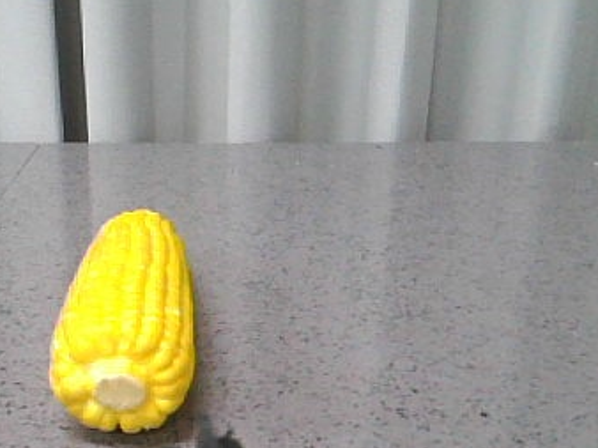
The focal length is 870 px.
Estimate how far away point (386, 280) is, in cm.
44.0
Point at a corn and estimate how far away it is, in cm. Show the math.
Position in the image: (121, 372)
Edges: (59, 320), (191, 320)
Span in the image = 191 − 59 = 132 px
Real span ≈ 4.7 cm
Distance from the camera = focal length × real span / span in the image = 870 × 4.7 / 132 = 31.0 cm
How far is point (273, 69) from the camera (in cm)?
68.4
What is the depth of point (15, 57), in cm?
69.3
